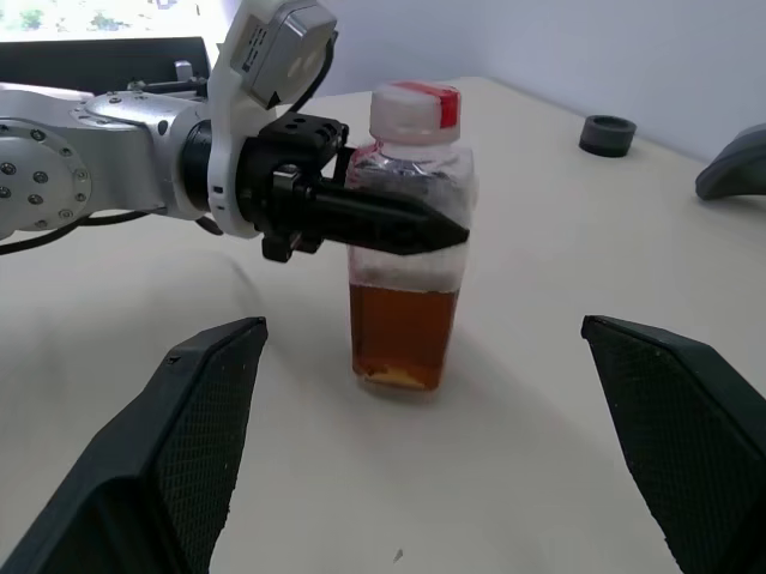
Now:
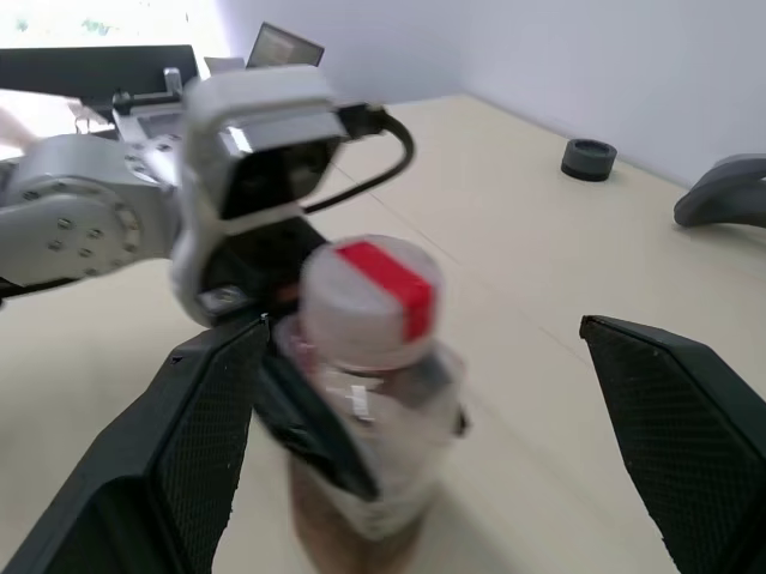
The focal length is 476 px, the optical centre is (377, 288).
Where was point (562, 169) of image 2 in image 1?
[581, 145]
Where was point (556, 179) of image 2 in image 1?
[575, 155]
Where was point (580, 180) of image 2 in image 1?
[599, 156]
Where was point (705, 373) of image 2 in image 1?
on the gripper
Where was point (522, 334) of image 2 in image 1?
[552, 299]
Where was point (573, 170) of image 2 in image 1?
[592, 146]
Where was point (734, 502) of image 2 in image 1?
on the gripper
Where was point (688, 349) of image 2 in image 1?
on the gripper
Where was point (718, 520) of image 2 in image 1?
on the gripper
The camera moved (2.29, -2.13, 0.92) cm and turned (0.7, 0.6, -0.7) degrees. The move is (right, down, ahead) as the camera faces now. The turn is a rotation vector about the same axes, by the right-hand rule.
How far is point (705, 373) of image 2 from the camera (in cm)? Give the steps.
In image 1: it moves with the camera, so can't triangulate
Estimated depth ≈ 7.0 cm
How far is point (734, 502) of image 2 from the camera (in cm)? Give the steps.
In image 1: it moves with the camera, so can't triangulate
Estimated depth ≈ 6.0 cm
